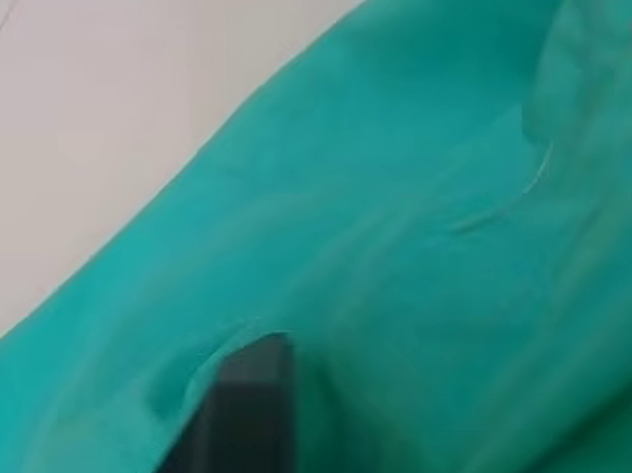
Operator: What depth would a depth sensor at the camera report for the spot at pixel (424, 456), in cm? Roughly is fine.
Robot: 7
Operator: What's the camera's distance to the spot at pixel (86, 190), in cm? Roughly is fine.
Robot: 24
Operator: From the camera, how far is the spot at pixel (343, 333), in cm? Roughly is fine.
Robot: 9
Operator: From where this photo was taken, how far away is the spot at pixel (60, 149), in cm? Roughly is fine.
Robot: 26
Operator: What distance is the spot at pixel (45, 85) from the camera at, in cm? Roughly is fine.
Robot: 28
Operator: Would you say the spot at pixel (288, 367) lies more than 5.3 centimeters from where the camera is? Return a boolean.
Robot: true
